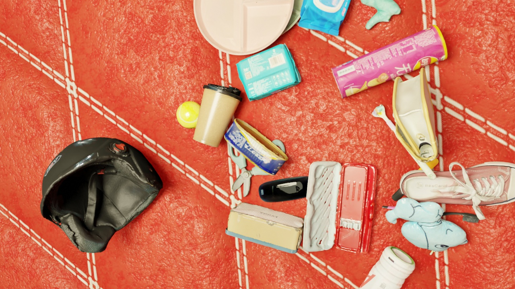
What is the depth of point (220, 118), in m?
0.791
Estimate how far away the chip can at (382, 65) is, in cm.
74.5
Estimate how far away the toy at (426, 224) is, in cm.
74.2
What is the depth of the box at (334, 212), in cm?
80.1
